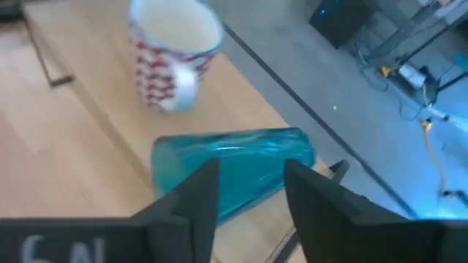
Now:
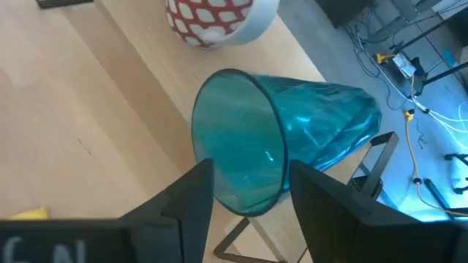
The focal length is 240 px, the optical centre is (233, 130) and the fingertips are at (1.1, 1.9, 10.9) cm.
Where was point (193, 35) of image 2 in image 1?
[154, 104]
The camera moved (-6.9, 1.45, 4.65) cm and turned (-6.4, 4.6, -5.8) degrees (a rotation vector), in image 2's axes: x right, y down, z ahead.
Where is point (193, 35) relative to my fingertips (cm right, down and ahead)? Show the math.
Same point in image 1: (154, 104)
Lens distortion: small
Without the rotation = (154, 104) rotated by (6.4, -4.6, 5.8) degrees = (135, 66)
Disparity in x = 135 − 193 = -58 px
Pixels from centre = 135 − 233 = -98 px
Depth = (focal length × move right − pixels from centre × move ahead) ÷ disparity = (240 × (-6.9) − (-98) × 4.65) ÷ (-58) = (-1656 − (-455.7)) ÷ (-58) = -1200.3 ÷ (-58) = 20.7 cm
Right of the camera = (x − centre x) × depth ÷ focal length = (193 − 233) × 20.7 ÷ 240 = -3.5 cm
Down from the camera = (y − centre y) × depth ÷ focal length = (35 − 130) × 20.7 ÷ 240 = -8.2 cm
From the fingertips = (right, down, depth) − fingertips = (-3.5, -8.2, 20.7) − (1.1, 1.9, 10.9) = (-4.6, -10.1, 9.8) cm
Between the fingers? no
